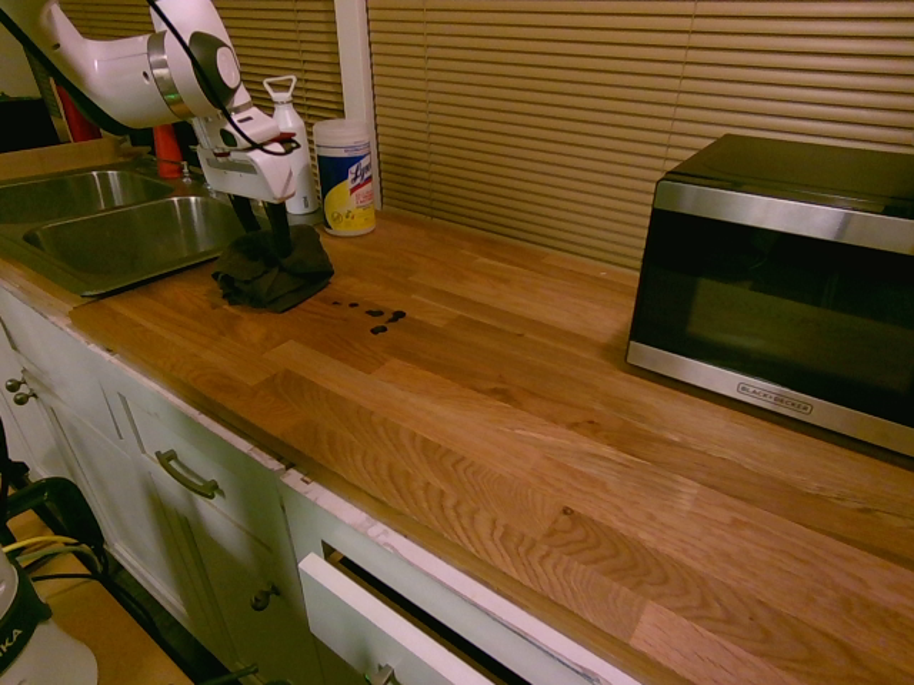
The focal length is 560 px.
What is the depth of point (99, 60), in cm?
62.7
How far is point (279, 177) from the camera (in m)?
0.763
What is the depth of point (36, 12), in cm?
50.6
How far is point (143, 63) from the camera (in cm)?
62.8
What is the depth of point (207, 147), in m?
0.771
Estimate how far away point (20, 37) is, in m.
0.541
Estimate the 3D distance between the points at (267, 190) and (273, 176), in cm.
2.3
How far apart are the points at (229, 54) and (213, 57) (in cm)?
4.5
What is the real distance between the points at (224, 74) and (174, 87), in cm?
6.0
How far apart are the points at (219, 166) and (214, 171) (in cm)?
1.9
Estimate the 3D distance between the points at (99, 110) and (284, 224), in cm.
26.2
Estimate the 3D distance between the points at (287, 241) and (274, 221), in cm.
4.1
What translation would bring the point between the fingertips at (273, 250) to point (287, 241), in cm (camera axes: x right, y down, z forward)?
3.6, -0.6, -4.4
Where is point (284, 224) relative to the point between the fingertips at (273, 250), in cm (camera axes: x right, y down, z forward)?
3.7, -2.8, -6.0
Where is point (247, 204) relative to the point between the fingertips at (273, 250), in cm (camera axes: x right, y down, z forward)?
-3.7, -7.0, -1.1
